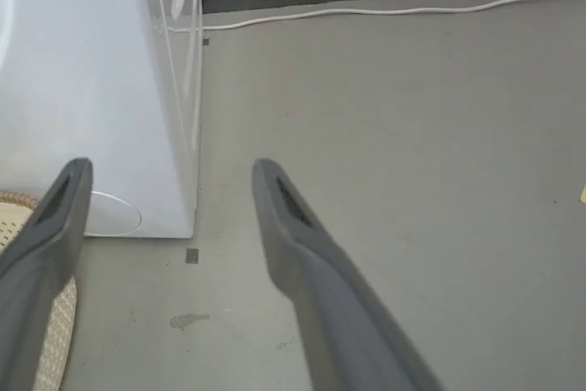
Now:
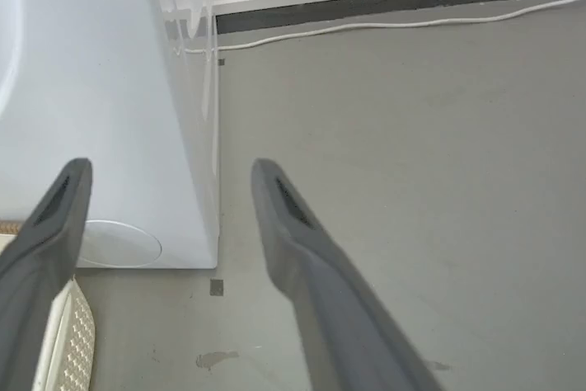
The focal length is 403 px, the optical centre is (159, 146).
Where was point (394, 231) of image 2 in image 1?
[358, 208]
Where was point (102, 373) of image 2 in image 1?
[83, 333]
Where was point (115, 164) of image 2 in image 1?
[101, 142]
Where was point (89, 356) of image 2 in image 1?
[71, 317]
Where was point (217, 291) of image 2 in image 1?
[193, 259]
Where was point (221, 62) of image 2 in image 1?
[205, 42]
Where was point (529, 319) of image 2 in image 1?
[474, 291]
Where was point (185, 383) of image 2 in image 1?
[159, 343]
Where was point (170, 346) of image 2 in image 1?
[146, 309]
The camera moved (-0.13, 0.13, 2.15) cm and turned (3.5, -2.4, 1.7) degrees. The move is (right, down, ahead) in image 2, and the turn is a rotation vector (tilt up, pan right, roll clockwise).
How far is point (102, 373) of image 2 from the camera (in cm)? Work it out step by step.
In image 1: (83, 333)
Lens distortion: small
With the camera's turn undone = (83, 333) rotated by (-3.5, 2.4, -1.7) degrees = (104, 364)
Parallax in y = 364 - 373 = -9 px, too small to triangulate
Depth by eye: about 45.4 cm
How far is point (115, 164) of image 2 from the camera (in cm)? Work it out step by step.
In image 1: (101, 142)
Lens distortion: small
With the camera's turn undone = (101, 142) rotated by (-3.5, 2.4, -1.7) degrees = (118, 168)
Parallax in y = 168 - 164 = 4 px, too small to triangulate
Depth by eye: about 34.1 cm
